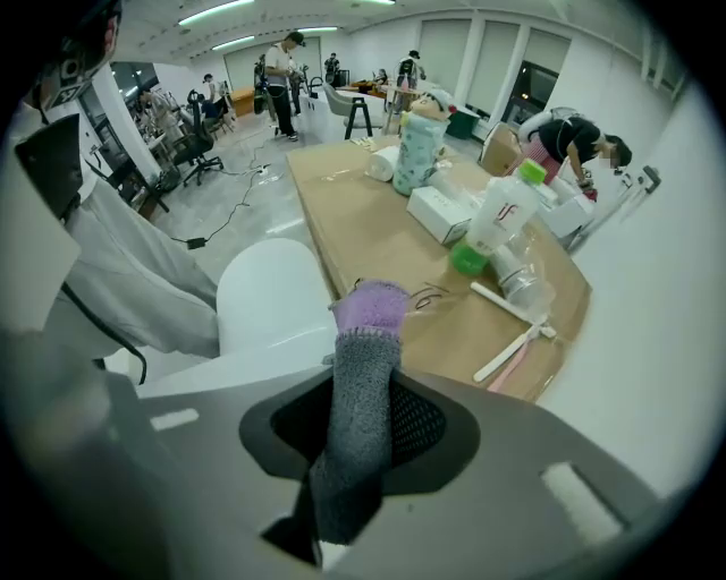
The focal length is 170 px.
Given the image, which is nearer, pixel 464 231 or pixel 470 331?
pixel 470 331

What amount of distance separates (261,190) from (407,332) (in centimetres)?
229.5

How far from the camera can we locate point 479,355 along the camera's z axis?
0.617 ft

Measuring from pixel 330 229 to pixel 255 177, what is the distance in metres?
2.599

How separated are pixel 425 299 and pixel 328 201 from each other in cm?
29.9

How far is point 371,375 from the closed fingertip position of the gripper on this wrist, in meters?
0.028

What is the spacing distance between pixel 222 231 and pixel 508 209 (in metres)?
2.084

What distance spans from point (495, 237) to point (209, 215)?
8.439ft

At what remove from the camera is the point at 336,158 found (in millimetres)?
491

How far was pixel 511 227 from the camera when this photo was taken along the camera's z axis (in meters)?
0.174

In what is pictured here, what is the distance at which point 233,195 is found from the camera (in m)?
1.768

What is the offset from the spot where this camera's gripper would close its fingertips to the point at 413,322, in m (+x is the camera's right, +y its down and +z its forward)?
(0.075, -0.001, 0.112)

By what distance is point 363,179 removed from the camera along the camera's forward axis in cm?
41.0

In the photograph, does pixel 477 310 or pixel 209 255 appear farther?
pixel 209 255

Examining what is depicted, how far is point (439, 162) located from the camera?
304mm

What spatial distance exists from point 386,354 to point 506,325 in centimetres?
23.0

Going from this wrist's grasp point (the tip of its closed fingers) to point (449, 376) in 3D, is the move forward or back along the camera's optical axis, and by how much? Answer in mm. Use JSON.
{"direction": "forward", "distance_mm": 72}

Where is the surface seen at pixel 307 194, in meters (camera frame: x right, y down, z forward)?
(-0.134, -0.219, 0.386)

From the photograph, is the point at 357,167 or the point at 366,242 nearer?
the point at 366,242

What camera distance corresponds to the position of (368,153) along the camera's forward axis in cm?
49.5

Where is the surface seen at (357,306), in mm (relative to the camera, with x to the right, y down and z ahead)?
(-3, 14, 100)

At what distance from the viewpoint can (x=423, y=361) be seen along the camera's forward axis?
19.0 cm

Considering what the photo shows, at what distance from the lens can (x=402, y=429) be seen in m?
0.072

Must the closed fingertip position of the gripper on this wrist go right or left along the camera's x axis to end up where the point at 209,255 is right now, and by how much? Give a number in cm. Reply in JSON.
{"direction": "left", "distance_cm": 142.6}

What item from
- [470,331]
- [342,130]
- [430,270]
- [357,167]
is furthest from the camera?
[342,130]

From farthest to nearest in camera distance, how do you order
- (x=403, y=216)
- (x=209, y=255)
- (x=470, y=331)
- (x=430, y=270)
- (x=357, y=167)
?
1. (x=209, y=255)
2. (x=357, y=167)
3. (x=403, y=216)
4. (x=430, y=270)
5. (x=470, y=331)

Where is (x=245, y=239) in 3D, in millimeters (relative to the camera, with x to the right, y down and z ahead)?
(-1032, -384, 1324)
